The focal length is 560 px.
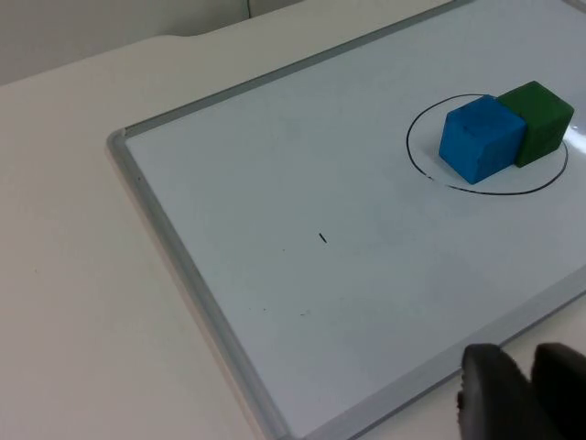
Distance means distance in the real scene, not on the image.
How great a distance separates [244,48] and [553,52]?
1.171 ft

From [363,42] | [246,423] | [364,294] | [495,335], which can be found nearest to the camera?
[246,423]

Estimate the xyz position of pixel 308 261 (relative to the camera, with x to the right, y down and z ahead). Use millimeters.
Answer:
(9, 26, 469)

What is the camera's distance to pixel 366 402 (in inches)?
15.33

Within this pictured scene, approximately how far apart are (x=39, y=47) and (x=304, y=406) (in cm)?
53.2

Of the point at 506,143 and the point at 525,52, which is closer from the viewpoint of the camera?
the point at 506,143

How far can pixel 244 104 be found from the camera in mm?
613

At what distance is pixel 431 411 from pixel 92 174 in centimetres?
38.3

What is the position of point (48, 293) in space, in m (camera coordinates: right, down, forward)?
(-0.204, 0.052, 0.466)

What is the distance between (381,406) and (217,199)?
241 millimetres

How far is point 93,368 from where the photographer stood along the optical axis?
42.0cm

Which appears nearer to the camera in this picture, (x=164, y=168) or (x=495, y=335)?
(x=495, y=335)

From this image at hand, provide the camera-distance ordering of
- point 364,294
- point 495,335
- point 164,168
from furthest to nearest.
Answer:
point 164,168
point 364,294
point 495,335

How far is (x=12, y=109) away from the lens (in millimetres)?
634

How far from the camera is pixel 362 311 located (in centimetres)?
43.5

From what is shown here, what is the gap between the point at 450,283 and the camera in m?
0.446

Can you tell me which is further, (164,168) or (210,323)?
(164,168)

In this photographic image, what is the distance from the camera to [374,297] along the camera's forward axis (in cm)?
44.2

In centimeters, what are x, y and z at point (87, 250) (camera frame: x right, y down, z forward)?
(-18.3, 1.8, 49.4)

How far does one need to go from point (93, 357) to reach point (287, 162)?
0.249 metres

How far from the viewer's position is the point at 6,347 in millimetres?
435

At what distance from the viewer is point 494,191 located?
0.506 metres
